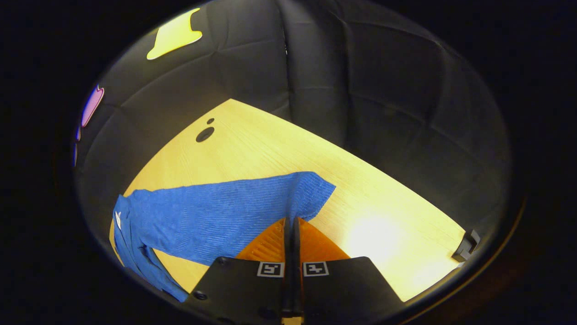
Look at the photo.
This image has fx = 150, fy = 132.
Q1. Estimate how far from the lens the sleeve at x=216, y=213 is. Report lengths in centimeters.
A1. 16.4 cm

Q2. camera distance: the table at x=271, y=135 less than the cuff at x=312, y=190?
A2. nope

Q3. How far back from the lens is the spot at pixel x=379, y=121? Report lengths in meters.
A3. 0.469 m

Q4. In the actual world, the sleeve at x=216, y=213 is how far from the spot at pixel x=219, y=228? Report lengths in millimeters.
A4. 25 mm

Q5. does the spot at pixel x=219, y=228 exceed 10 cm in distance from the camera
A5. yep

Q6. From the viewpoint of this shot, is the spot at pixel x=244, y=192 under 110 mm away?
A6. nope

